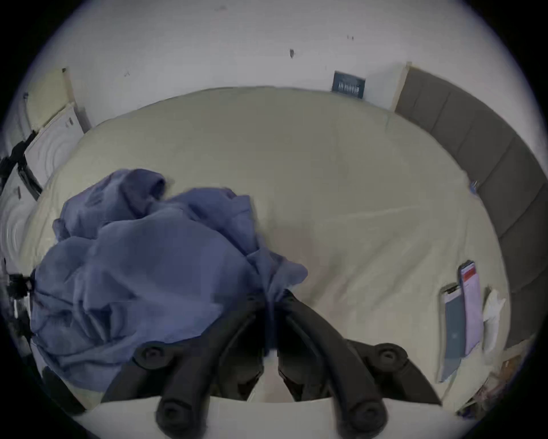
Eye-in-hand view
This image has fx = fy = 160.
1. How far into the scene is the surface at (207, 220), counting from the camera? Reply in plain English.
The depth of the surface at (207, 220) is 156 mm.
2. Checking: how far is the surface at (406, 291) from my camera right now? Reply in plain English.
The surface at (406, 291) lies at roughly 138 mm from the camera.
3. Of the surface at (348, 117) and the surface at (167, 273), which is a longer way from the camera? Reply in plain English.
Ranking the surface at (348, 117) and the surface at (167, 273) by depth, the farther comes out as the surface at (348, 117).
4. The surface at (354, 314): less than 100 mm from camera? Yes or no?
no
